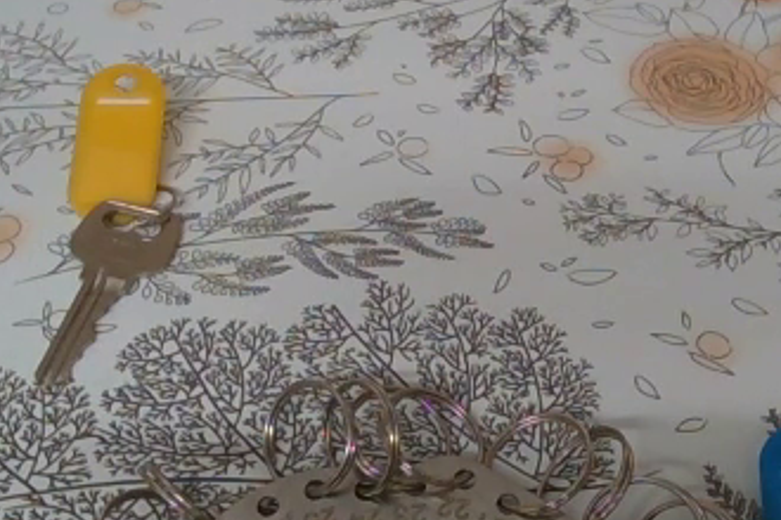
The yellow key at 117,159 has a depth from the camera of 236 millimeters.
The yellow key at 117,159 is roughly 22 millimeters across.
